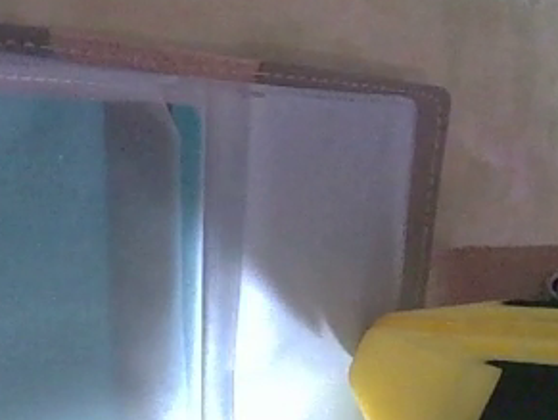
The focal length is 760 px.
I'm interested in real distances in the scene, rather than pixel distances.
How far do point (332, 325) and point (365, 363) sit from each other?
0.011m

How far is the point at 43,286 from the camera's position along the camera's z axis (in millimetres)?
117

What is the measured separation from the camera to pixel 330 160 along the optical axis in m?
0.164

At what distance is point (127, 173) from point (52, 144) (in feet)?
0.045

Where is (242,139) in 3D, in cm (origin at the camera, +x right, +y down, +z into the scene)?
(-0.7, -1.3, 14.4)

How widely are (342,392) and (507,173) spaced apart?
89mm

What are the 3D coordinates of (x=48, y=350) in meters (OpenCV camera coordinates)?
(-0.037, 0.022, 0.118)

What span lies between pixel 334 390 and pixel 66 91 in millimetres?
92

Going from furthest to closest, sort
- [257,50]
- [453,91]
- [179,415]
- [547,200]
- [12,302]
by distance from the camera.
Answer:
[547,200] > [453,91] > [257,50] > [179,415] > [12,302]

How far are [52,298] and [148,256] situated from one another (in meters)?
0.019

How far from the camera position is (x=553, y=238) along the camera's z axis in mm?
245

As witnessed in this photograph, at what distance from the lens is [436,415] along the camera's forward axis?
148 mm

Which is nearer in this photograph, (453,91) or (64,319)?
(64,319)

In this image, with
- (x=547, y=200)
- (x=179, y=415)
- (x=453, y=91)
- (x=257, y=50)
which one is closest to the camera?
(x=179, y=415)

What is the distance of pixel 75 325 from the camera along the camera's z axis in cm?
12.1

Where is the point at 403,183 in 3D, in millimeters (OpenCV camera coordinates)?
(30, -6, 186)

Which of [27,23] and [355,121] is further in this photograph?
[355,121]

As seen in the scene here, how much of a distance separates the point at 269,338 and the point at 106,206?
48mm

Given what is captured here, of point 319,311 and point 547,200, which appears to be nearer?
point 319,311

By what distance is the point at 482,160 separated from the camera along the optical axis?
215 millimetres

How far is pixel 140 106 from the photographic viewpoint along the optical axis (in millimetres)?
127

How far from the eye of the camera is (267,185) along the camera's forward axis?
5.89 inches

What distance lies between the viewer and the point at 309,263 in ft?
0.527
